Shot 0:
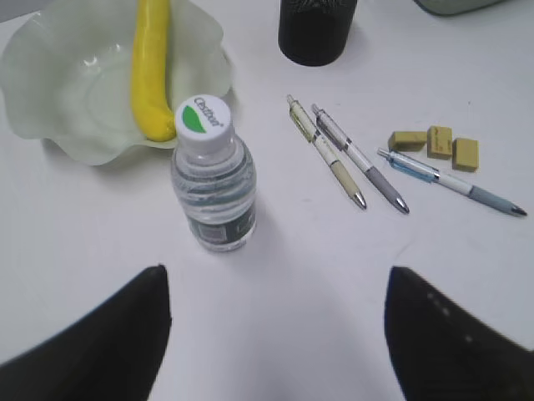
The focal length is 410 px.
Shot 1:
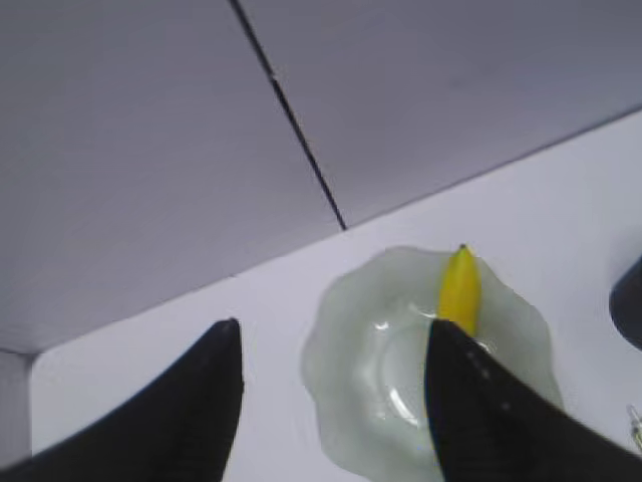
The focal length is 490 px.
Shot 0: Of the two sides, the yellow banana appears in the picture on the left.
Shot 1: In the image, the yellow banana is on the right.
